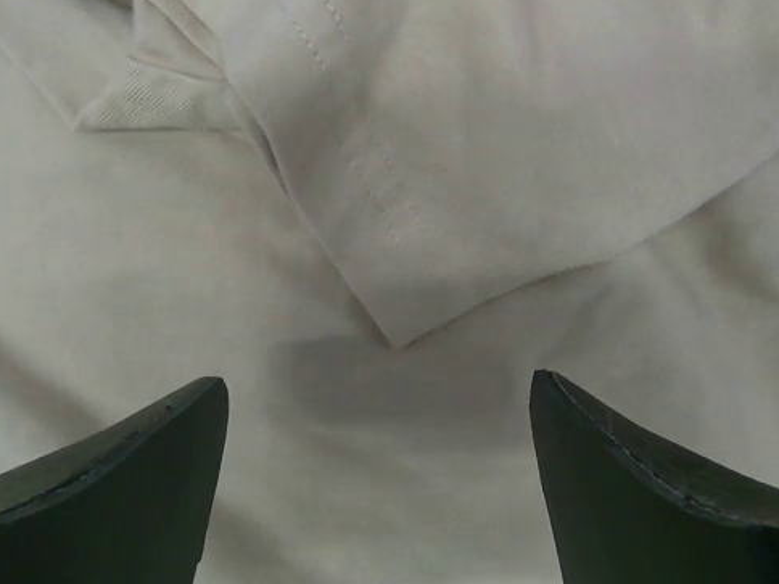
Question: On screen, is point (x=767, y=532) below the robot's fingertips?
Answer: yes

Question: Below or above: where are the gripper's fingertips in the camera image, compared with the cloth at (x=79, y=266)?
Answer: below

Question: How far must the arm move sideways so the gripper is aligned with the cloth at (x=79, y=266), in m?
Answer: 0.083 meters to the left

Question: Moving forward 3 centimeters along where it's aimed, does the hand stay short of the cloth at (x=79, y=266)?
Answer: yes

